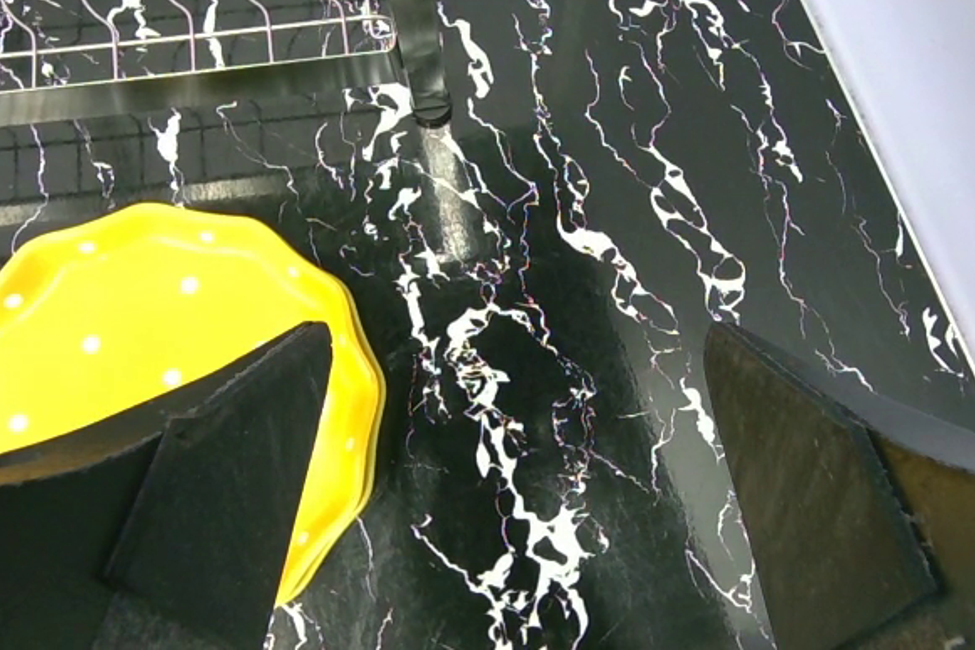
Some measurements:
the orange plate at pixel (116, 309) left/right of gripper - Left
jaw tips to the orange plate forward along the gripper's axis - 99 mm
